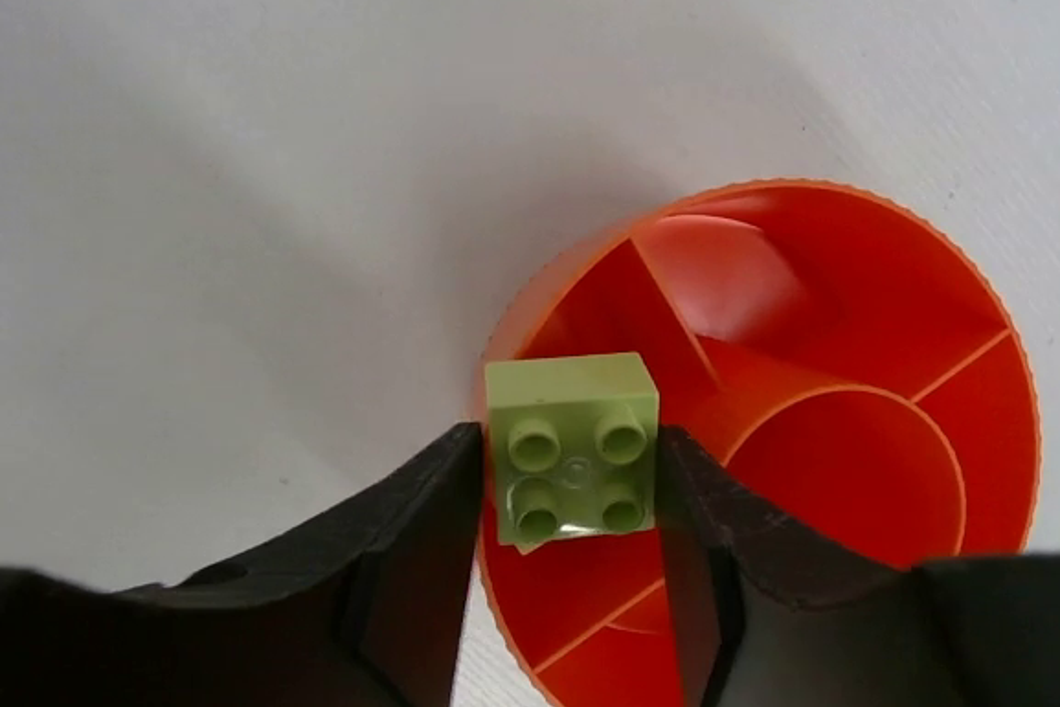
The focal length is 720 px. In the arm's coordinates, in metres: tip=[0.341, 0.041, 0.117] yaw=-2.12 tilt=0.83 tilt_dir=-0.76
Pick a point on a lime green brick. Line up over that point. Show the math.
Lime green brick: at (574, 419)
Spot straight below the gripper: (565, 439)
Offset right in the image ~ 0.000 m
Offset up in the image ~ 0.006 m
Image right, in the arm's axes = (cos(yaw), sin(yaw)) = (cos(-2.12), sin(-2.12)) = (-0.522, -0.853)
Image up, in the arm's axes = (-sin(yaw), cos(yaw)) = (0.853, -0.522)
Move = offset right * image right + offset up * image up = 0.000 * (-0.522, -0.853) + 0.006 * (0.853, -0.522) = (0.005, -0.003) m
New position = tip + move = (0.341, 0.041) + (0.005, -0.003) = (0.346, 0.038) m
Distance to move = sqrt(0.005**2 + (-0.003)**2) = 0.006 m
Lined up to begin with (within 0.02 m)? 0.006 < 0.02, so yes
